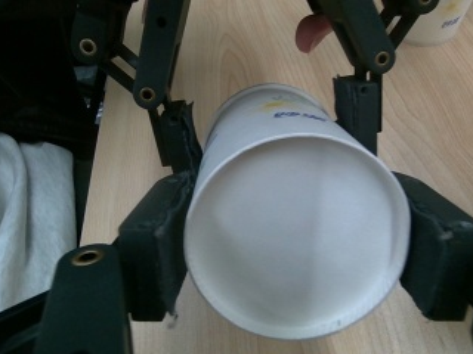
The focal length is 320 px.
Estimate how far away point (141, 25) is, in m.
0.367
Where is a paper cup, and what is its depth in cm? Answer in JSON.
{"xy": [297, 217], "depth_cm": 7.3}
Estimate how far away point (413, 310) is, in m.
0.168
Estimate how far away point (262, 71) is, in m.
0.290
